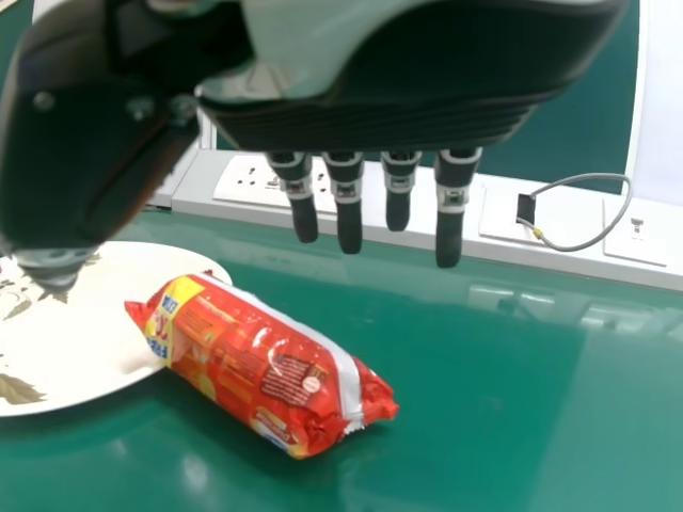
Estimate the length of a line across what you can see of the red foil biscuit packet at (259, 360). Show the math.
True span ≈ 5.3 cm
Opposite edges: (225, 408), (289, 318)
Span in the image = √((289 − 225)² + (408 − 318)²) = 110 px
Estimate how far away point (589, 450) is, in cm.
18.2
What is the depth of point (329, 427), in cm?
15.9
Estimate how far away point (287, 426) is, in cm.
15.5
